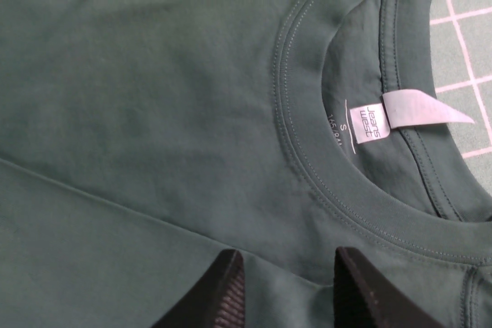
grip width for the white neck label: 2.0 cm
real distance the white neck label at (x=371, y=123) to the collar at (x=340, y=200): 4.7 cm
